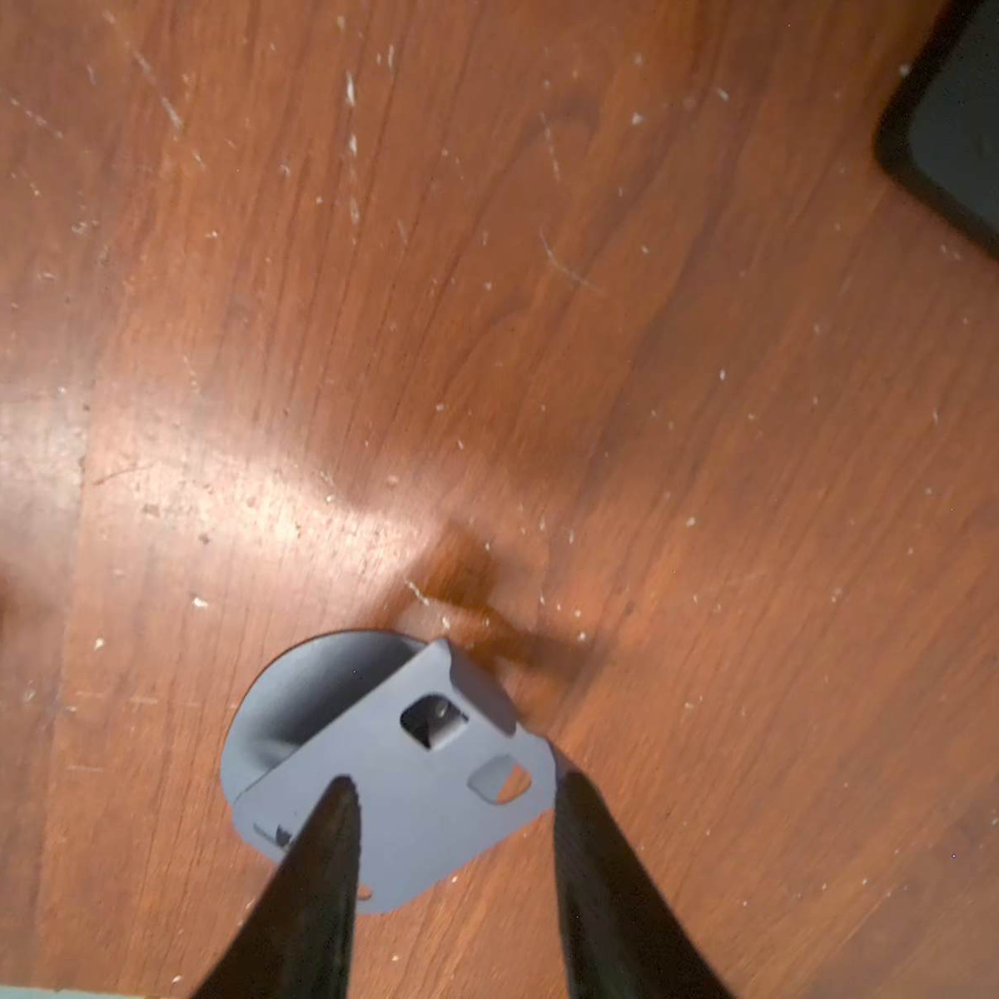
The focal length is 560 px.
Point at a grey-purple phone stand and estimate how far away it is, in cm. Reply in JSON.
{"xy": [382, 709], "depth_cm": 13.3}
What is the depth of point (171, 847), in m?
0.17
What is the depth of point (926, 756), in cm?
19.9
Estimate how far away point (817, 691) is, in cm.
18.0
